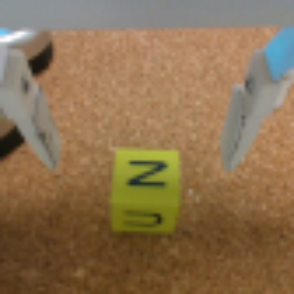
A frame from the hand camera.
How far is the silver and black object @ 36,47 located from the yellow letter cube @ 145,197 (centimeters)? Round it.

15 cm

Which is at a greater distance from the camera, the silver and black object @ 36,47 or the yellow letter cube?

the silver and black object

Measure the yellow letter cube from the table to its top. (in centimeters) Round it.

3 cm

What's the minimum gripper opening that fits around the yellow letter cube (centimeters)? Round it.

3 cm

